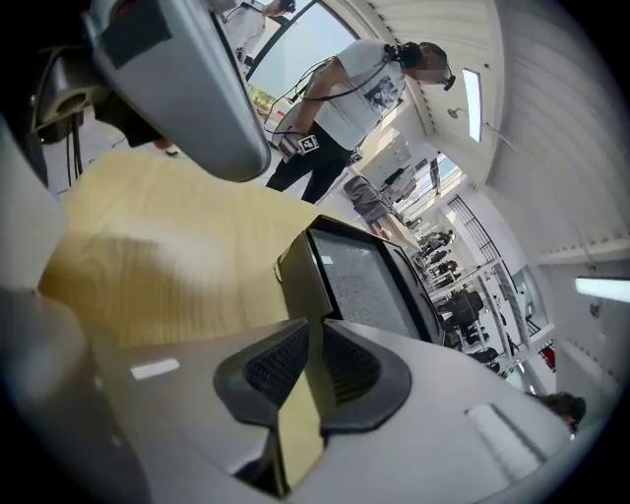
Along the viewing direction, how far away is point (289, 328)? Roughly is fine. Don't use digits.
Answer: Nine centimetres.
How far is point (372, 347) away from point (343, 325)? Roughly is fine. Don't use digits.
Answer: Three centimetres.
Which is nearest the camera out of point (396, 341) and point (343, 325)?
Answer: Point (396, 341).
